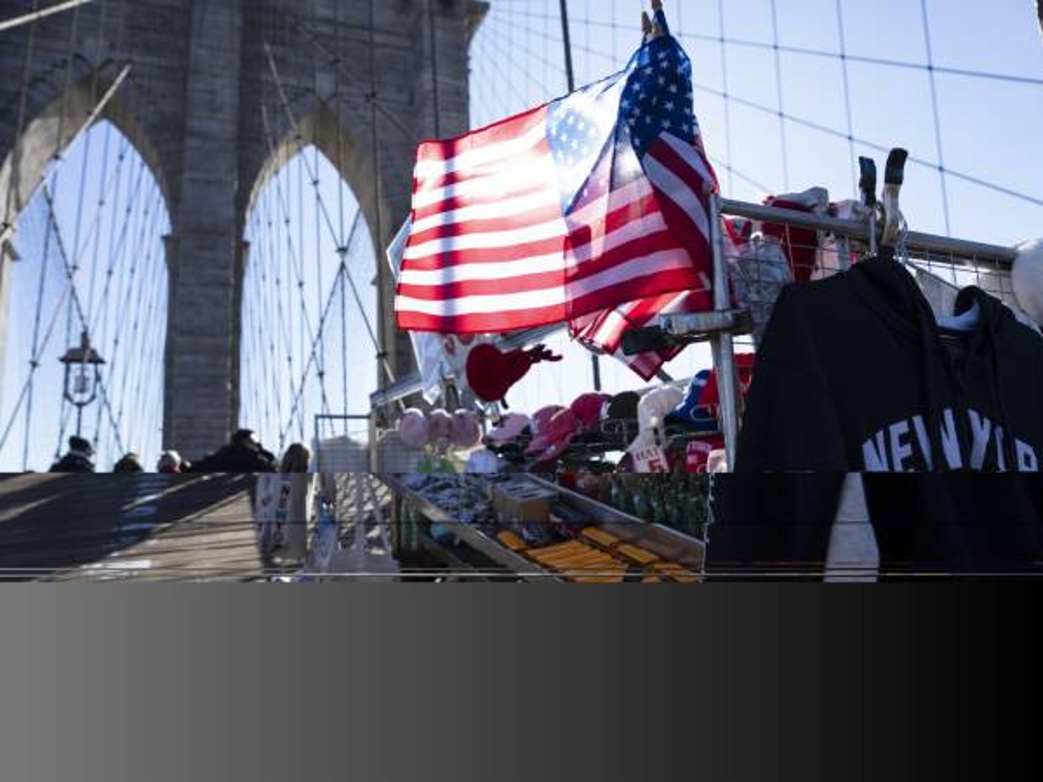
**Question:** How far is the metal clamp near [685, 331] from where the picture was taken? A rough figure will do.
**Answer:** 2.7 m

